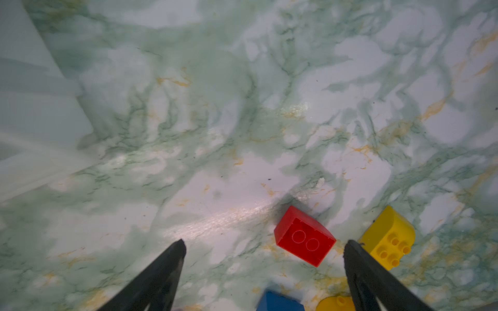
Question: Which way in the image should the red brick at (304,238) be dragged so it ends up nearer the yellow brick at (388,236), right or left?
Answer: right

Question: Which way does the yellow brick at (388,236) slide in the picture if it's pulled away from the red brick at (304,238), right or left?
Answer: right

